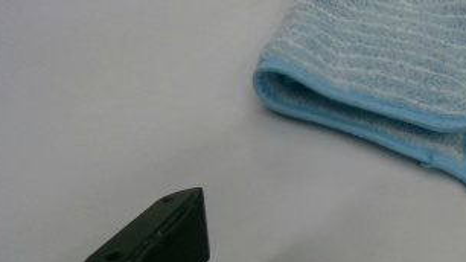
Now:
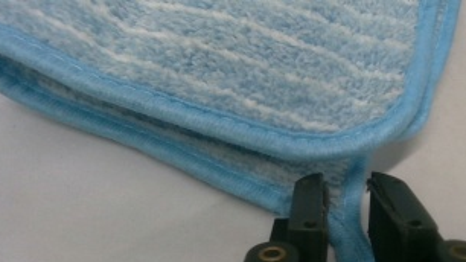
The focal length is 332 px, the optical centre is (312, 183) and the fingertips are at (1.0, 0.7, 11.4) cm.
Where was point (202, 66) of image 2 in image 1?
[383, 84]
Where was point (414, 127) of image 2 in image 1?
out of view
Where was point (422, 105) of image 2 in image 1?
out of view
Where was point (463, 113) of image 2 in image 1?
out of view
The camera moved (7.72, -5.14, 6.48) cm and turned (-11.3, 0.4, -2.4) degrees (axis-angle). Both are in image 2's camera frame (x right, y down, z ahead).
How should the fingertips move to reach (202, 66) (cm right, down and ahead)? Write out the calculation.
Match in image 1: (383, 84)
Lens distortion: small
With the camera's turn undone = (383, 84) rotated by (11.3, -0.4, 2.4) degrees = (392, 11)
Disparity in x = 392 - 202 = 190 px
Pixels from centre = 392 - 312 = 80 px
Depth = (focal length * move right - pixels from centre * move ahead) / disparity = (332 * 7.72 - 80 * 6.48) / 190 = (2563.04 - 518.4) / 190 = 2044.64 / 190 = 10.8 cm
Right of the camera = (x - centre x) * depth / focal length = (202 - 312) * 10.8 / 332 = -3.6 cm
Down from the camera = (y - centre y) * depth / focal length = (66 - 183) * 10.8 / 332 = -3.8 cm
From the fingertips = (right, down, depth) - fingertips = (-3.6, -3.8, 10.8) - (1.0, 0.7, 11.4) = (-4.6, -4.5, -0.6) cm
If I closed now, would that point be between the fingertips? no
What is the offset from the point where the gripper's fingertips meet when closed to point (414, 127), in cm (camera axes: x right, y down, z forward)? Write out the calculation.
Match in image 1: out of view, so can't triangulate
Depth by eye ~ 11.9 cm
Right of the camera = (x - centre x) * depth / focal length = (414 - 312) * 11.9 / 332 = 3.7 cm
Down from the camera = (y - centre y) * depth / focal length = (127 - 183) * 11.9 / 332 = -2.0 cm
From the fingertips = (right, down, depth) - fingertips = (3.7, -2.0, 11.9) - (1.0, 0.7, 11.4) = (2.7, -2.7, 0.5) cm
If I closed now, would that point be between the fingertips? no
